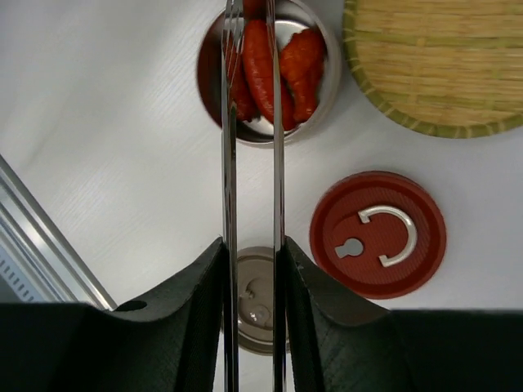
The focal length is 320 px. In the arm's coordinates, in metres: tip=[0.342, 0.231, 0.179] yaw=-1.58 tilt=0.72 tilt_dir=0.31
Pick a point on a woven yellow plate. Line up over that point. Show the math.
Woven yellow plate: at (436, 63)
Spot straight below the gripper: (302, 186)
Gap right in the picture ≈ 0.103 m
Gap up in the picture ≈ 0.104 m
Picture right, in the arm's axes = (cos(yaw), sin(yaw)) = (cos(-1.58), sin(-1.58)) = (-0.009, -1.000)
Picture up, in the arm's axes = (-sin(yaw), cos(yaw)) = (1.000, -0.009)
Move = gap right * picture right + gap up * picture up = 0.103 * (-0.009, -1.000) + 0.104 * (1.000, -0.009) = (0.103, -0.104) m
Target = tip + move = (0.342, 0.231) + (0.103, -0.104) = (0.445, 0.127) m
Length of the move = sqrt(0.103^2 + (-0.104)^2) = 0.146 m
Already lined up (within 0.02 m)? 0.146 >= 0.02, so no
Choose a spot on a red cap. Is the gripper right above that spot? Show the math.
Red cap: at (378, 237)
Spot straight below the gripper: (302, 186)
Gap right in the picture ≈ 0.071 m
Gap up in the picture ≈ -0.038 m
Picture right, in the arm's axes = (cos(yaw), sin(yaw)) = (cos(-1.58), sin(-1.58)) = (-0.009, -1.000)
Picture up, in the arm's axes = (-sin(yaw), cos(yaw)) = (1.000, -0.009)
Move = gap right * picture right + gap up * picture up = 0.071 * (-0.009, -1.000) + (-0.038) * (1.000, -0.009) = (-0.039, -0.071) m
Target = tip + move = (0.342, 0.231) + (-0.039, -0.071) = (0.303, 0.160) m
Length of the move = sqrt((-0.039)^2 + (-0.071)^2) = 0.081 m
Lined up (within 0.02 m)? 0.081 >= 0.02, so no
